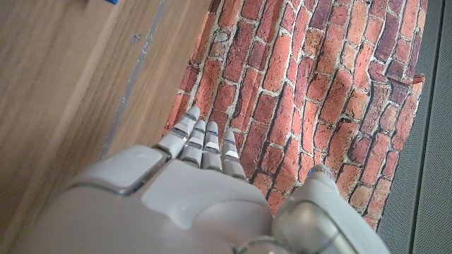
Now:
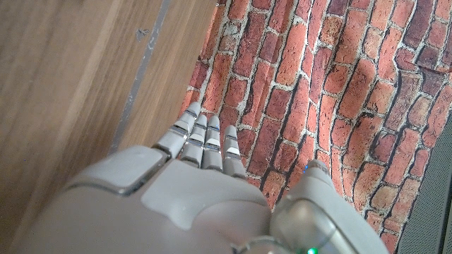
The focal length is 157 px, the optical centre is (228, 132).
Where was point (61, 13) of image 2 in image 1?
[65, 19]
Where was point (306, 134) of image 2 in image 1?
[291, 137]
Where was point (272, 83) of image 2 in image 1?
[260, 89]
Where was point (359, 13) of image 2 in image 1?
[337, 28]
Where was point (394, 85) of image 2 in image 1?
[367, 94]
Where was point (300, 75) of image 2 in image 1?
[285, 82]
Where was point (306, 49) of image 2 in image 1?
[291, 59]
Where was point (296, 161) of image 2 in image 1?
[282, 163]
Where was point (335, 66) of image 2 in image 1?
[317, 75]
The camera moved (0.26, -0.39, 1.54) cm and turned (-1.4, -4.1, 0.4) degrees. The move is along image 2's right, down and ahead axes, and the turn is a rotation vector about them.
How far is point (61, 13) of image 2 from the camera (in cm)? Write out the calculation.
Same point in image 1: (65, 19)
Lens distortion: small, but non-square pixels can throw off triangulation
Depth by eye ≈ 11.5 cm
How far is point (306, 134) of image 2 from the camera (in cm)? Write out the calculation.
Same point in image 1: (291, 137)
Lens distortion: small
Corrected for the turn = (291, 137) rotated by (1.4, 4.1, -0.4) degrees = (304, 133)
Disparity in x = 304 - 306 = -2 px, too small to triangulate
Depth by eye ≈ 50.0 cm
